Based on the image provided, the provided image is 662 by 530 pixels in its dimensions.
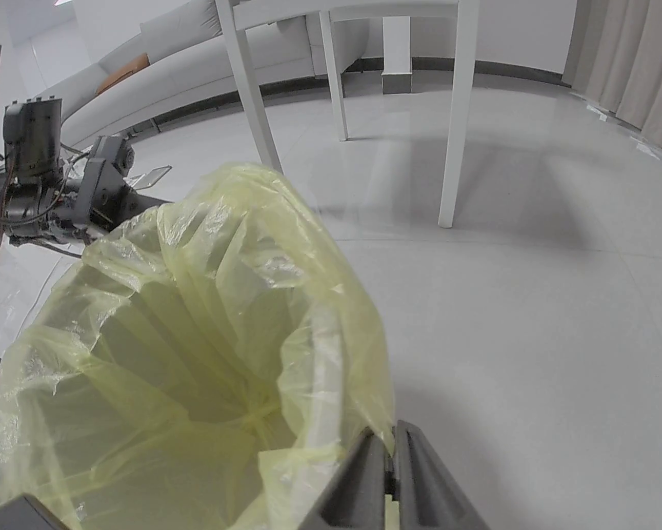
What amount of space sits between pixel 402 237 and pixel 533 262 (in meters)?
0.233

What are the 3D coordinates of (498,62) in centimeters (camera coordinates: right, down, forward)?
(109.1, -148.1, 138.3)

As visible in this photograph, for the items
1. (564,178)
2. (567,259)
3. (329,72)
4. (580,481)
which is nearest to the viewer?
(580,481)

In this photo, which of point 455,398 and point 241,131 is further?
point 241,131

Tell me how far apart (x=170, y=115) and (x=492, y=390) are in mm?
2207

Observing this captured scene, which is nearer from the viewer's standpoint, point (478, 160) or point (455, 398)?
point (455, 398)

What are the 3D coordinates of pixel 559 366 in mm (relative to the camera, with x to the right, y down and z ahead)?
(288, 128, 245)

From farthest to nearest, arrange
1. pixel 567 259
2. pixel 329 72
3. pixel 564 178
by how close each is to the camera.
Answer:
pixel 329 72, pixel 564 178, pixel 567 259

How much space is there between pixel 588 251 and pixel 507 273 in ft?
0.645

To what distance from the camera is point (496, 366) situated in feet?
0.896

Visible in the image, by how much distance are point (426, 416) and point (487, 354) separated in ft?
0.370

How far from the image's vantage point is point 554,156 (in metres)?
0.583

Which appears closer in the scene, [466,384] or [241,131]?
[466,384]

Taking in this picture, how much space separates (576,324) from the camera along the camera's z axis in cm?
27.2

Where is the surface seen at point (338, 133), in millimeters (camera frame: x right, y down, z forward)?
(11, -408, 790)

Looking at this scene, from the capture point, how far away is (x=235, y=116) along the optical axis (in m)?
1.301

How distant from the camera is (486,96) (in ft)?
3.372

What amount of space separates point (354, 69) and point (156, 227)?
2021 millimetres

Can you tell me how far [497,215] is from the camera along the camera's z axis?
1.478 ft

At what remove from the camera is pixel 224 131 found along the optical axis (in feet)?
3.754

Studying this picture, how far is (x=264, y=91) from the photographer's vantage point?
150.7cm

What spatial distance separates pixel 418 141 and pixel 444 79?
3.407ft

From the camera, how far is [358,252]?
455 mm
